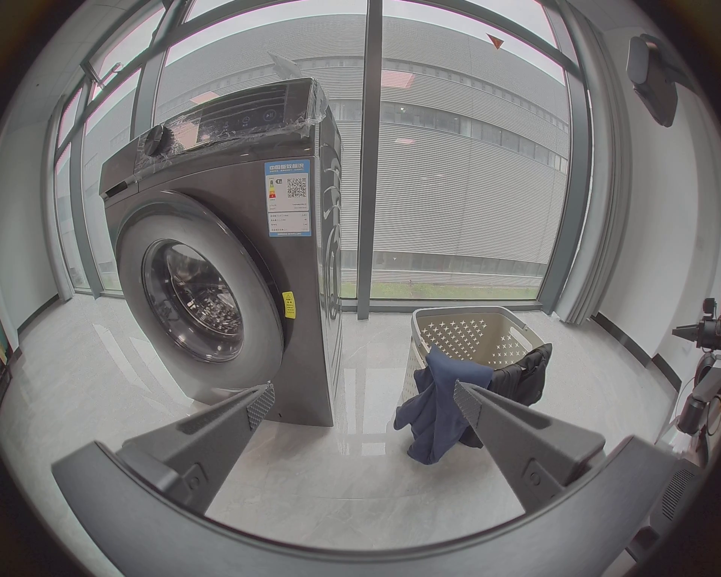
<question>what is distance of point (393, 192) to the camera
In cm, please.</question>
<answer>95.4</answer>
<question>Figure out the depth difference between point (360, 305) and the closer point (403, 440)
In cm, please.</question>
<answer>55.3</answer>
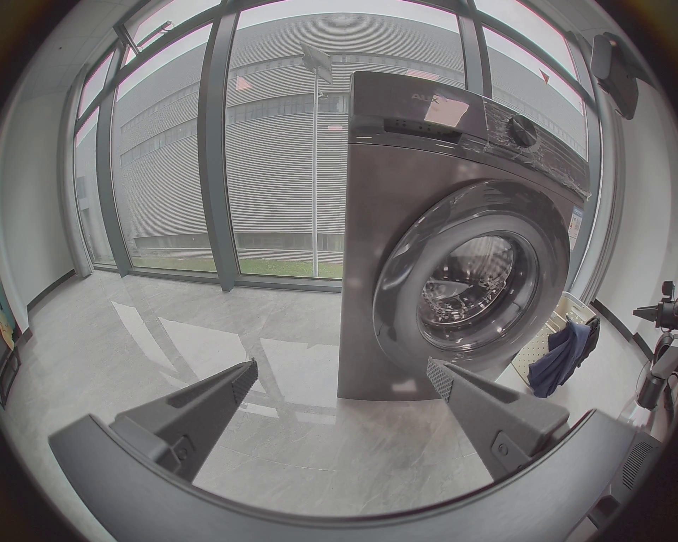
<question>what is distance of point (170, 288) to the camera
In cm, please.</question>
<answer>108.3</answer>
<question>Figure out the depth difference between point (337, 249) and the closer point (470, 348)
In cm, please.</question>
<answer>73.1</answer>
